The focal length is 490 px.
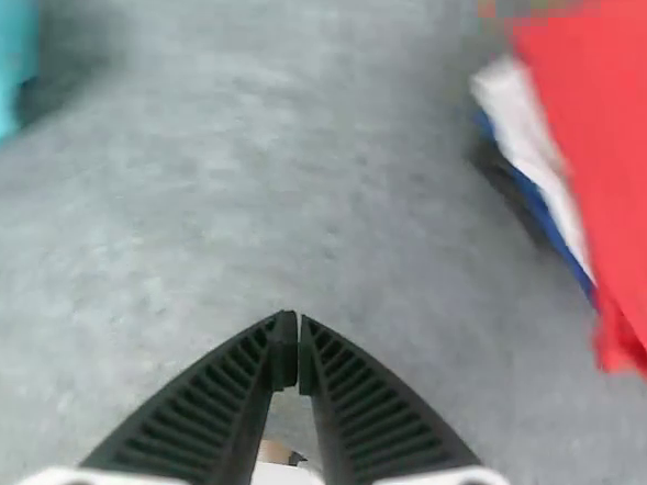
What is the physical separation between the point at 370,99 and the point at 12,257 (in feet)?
0.630

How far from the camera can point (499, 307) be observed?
25.4 cm

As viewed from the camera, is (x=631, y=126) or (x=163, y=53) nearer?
(x=631, y=126)

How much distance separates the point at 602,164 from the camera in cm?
17.9

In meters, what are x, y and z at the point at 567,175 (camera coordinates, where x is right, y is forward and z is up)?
(0.092, 0.186, 0.025)

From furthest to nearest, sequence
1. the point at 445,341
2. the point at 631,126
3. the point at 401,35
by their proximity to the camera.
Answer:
the point at 445,341 > the point at 401,35 > the point at 631,126

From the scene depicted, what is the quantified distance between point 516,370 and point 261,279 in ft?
0.467

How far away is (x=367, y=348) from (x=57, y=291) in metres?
0.159

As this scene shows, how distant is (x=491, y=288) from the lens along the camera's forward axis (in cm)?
25.3

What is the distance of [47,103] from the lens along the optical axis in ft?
0.775

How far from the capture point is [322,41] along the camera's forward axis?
0.231 metres

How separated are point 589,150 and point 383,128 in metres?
0.092

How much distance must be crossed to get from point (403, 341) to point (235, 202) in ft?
0.367

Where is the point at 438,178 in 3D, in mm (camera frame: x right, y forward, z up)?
(57, 243, 32)

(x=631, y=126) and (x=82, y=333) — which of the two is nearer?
(x=631, y=126)

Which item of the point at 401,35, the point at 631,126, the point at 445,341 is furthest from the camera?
the point at 445,341

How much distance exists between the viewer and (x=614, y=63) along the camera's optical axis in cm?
17.9

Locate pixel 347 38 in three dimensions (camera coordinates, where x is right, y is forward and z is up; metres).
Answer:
(0.011, 0.231, 0.094)

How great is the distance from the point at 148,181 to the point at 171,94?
43 mm

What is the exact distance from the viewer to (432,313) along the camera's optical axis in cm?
25.4

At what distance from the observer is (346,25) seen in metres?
0.230

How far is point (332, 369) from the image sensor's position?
0.112m

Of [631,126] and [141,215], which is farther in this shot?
[141,215]
